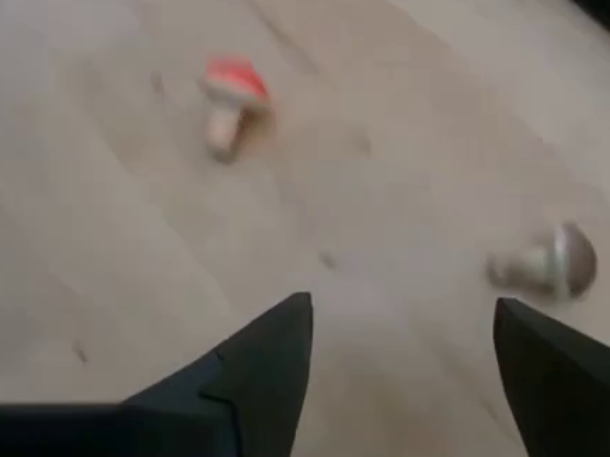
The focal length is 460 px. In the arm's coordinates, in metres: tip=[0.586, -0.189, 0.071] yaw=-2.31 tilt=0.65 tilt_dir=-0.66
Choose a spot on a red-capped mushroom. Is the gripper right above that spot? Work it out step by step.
Red-capped mushroom: at (233, 83)
Where the gripper would land: (404, 335)
Offset right in the picture ≈ -0.067 m
Offset up in the picture ≈ 0.097 m
Picture right, in the arm's axes = (cos(yaw), sin(yaw)) = (cos(-2.31), sin(-2.31)) = (-0.674, -0.739)
Picture up, in the arm's axes = (-sin(yaw), cos(yaw)) = (0.739, -0.674)
Move = offset right × picture right + offset up × picture up = -0.067 × (-0.674, -0.739) + 0.097 × (0.739, -0.674) = (0.117, -0.016) m
Goal = tip + move = (0.586, -0.189) + (0.117, -0.016) = (0.703, -0.205) m
Distance to move = √(0.117² + (-0.016)²) = 0.118 m
Lined up (within 0.02 m)? 0.118 ≥ 0.02, so no
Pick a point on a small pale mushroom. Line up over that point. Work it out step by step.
Small pale mushroom: at (551, 268)
Where the gripper would land: (404, 335)
Offset right in the picture ≈ 0.059 m
Offset up in the picture ≈ 0.026 m
Picture right, in the arm's axes = (cos(yaw), sin(yaw)) = (cos(-2.31), sin(-2.31)) = (-0.674, -0.739)
Picture up, in the arm's axes = (-sin(yaw), cos(yaw)) = (0.739, -0.674)
Move = offset right × picture right + offset up × picture up = 0.059 × (-0.674, -0.739) + 0.026 × (0.739, -0.674) = (-0.021, -0.061) m
Goal = tip + move = (0.586, -0.189) + (-0.021, -0.061) = (0.565, -0.250) m
Distance to move = √((-0.021)² + (-0.061)²) = 0.065 m
Lined up before moving (within 0.02 m)? 0.065 ≥ 0.02, so no
